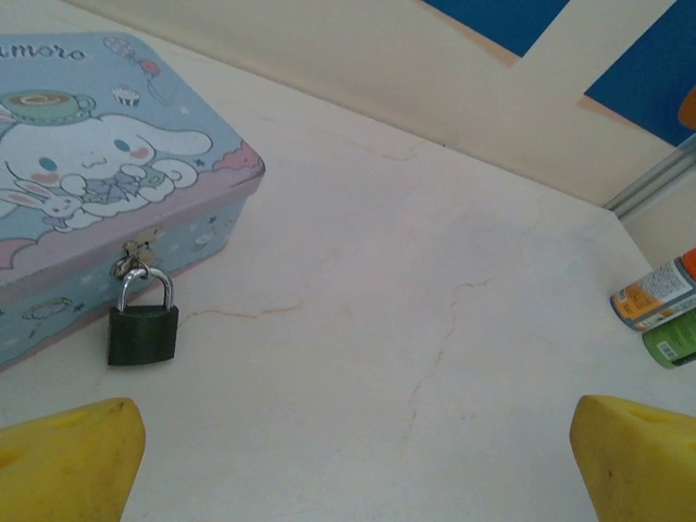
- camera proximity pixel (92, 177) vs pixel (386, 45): pixel (92, 177)
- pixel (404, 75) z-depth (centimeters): 52.2
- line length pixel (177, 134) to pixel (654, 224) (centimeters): 80.0
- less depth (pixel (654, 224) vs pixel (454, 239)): pixel (454, 239)
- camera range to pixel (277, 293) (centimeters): 29.6
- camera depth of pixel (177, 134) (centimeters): 23.1
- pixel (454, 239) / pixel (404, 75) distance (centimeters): 22.3
